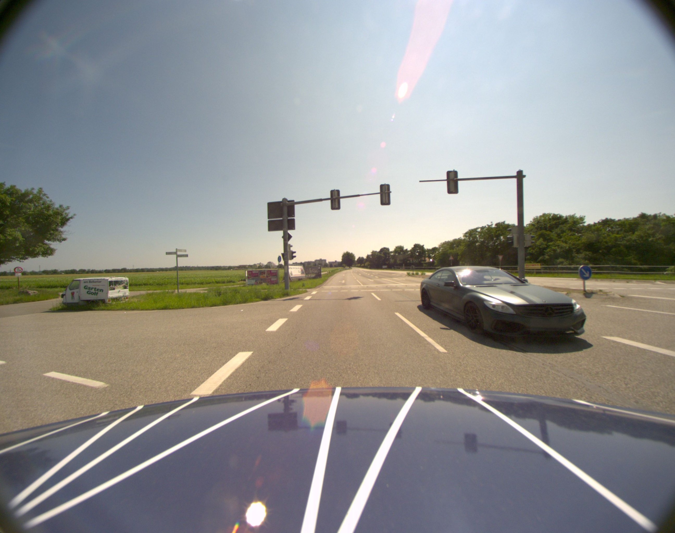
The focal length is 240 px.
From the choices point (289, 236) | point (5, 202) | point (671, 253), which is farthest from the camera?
point (671, 253)

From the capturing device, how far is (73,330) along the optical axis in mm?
7437

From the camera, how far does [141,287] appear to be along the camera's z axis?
29.3 m

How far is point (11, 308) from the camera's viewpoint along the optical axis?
48.2 ft

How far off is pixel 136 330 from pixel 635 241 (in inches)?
3050

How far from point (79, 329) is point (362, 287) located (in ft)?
50.1

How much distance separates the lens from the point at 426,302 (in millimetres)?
7950

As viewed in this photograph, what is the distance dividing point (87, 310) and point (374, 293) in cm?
1415

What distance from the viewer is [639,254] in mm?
47324

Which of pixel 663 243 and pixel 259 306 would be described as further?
pixel 663 243

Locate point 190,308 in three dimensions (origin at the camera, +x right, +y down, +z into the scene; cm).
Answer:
(-675, 178, 1076)

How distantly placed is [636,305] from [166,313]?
57.9 feet

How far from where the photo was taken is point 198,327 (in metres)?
7.28

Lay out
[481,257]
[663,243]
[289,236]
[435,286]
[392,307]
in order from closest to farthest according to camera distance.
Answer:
[435,286] < [392,307] < [289,236] < [663,243] < [481,257]

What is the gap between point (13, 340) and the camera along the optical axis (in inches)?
254

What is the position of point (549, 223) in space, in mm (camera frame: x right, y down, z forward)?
(58351, -12528, 65783)

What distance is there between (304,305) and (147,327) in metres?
5.62

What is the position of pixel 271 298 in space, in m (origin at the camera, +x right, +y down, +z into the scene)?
(-3.66, 1.58, 12.82)

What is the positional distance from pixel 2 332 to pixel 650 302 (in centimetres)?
2176

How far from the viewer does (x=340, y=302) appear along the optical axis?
1131cm

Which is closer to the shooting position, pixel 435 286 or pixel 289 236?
pixel 435 286

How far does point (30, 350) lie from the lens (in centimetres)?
547

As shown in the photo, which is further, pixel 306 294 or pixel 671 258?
pixel 671 258
